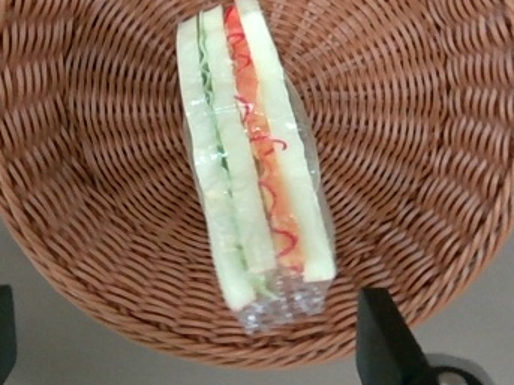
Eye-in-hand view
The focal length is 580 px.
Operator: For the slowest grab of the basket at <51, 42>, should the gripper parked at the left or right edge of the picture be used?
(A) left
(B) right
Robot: B
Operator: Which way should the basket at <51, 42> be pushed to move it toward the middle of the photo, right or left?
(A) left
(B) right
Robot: B
